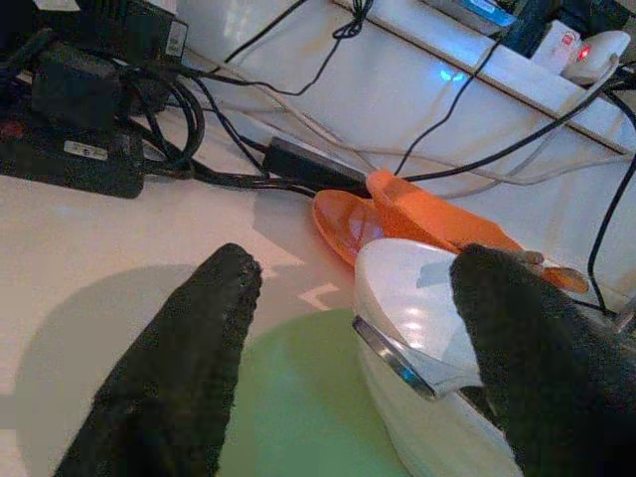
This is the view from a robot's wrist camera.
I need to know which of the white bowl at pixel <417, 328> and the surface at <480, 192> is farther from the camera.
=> the surface at <480, 192>
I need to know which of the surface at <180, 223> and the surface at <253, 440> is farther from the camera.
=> the surface at <180, 223>
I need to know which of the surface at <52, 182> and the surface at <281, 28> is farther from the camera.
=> the surface at <281, 28>
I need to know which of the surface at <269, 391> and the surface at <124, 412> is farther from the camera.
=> the surface at <269, 391>
